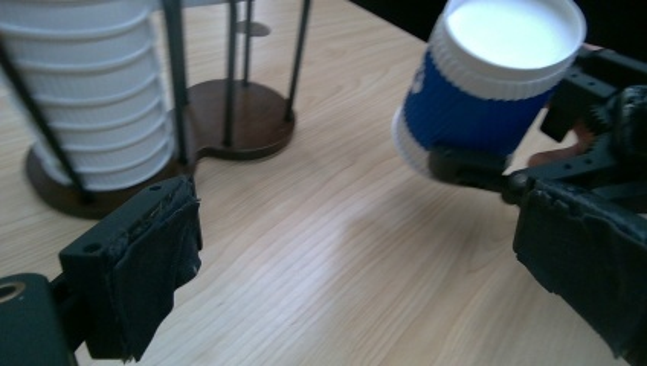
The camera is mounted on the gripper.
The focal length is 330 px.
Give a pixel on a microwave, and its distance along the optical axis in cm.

I don't see the microwave anywhere in the frame.

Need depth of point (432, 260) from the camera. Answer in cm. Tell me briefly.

The image puts point (432, 260) at a depth of 24.2cm.

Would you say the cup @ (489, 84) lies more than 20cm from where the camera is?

no

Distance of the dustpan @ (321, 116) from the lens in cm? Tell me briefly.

I don't see the dustpan anywhere in the frame.

